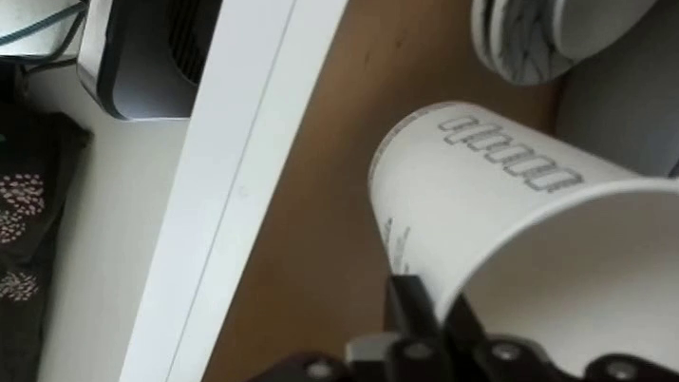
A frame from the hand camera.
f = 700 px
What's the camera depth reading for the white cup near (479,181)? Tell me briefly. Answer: 6.8 inches.
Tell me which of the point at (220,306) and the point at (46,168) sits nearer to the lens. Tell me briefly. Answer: The point at (220,306) sits closer.
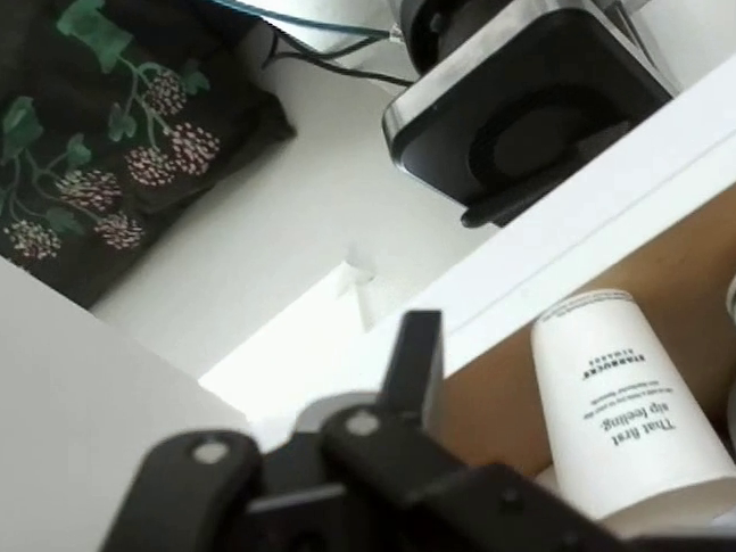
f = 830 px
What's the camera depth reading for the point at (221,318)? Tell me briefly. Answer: 49.0 inches.
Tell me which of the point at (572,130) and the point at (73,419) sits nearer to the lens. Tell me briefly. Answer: The point at (73,419) sits closer.
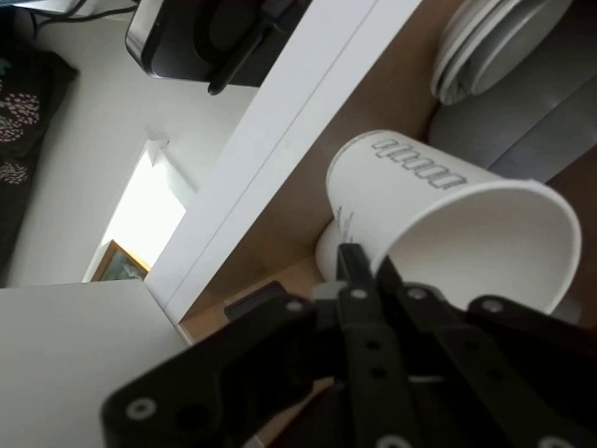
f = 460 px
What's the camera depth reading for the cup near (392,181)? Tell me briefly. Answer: 6.8 inches.
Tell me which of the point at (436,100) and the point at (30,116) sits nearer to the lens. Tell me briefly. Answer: The point at (436,100) sits closer.
